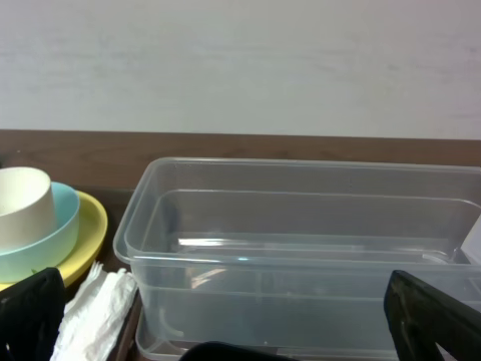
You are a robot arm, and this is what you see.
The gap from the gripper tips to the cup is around 31.9 cm.
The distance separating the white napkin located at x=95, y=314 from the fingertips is 19.6 cm.
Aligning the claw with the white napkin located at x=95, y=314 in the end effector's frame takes 9.7 cm left and 12.8 cm down.
